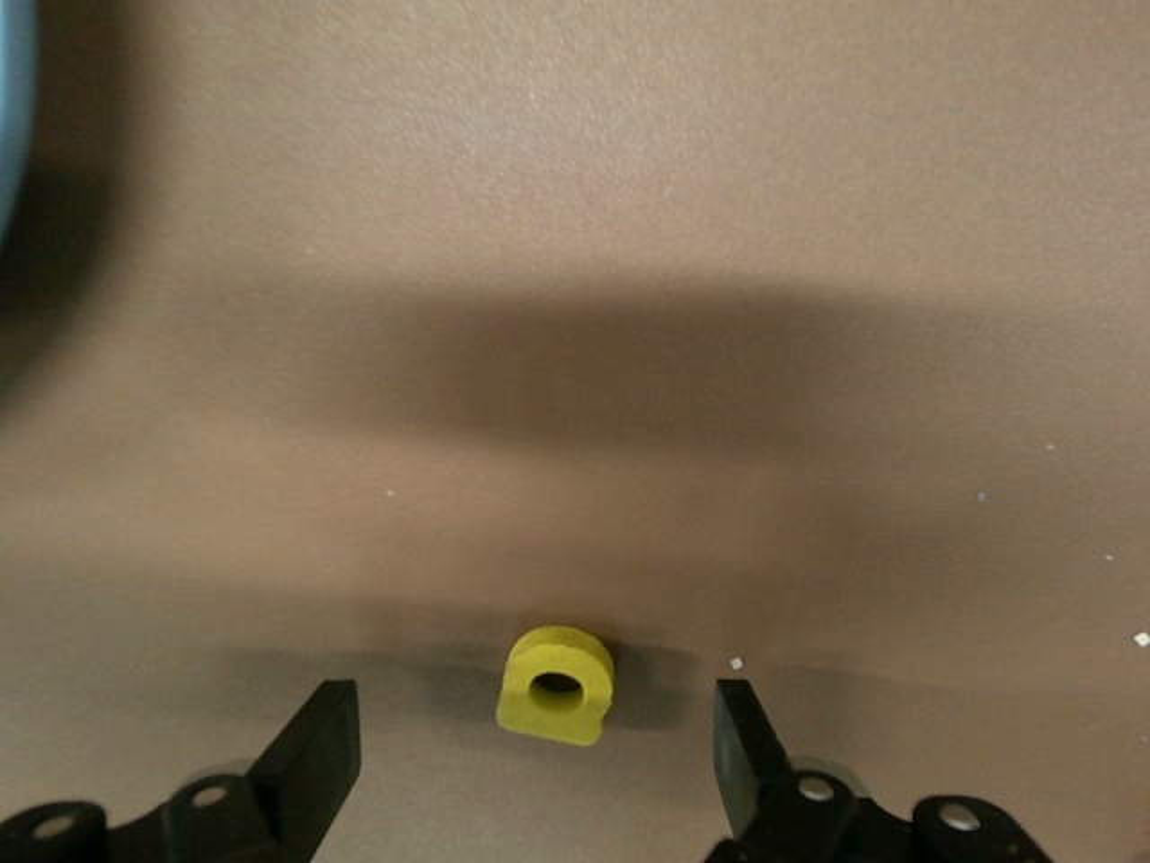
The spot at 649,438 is 0.0 cm above the table.
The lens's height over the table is 13.2 cm.
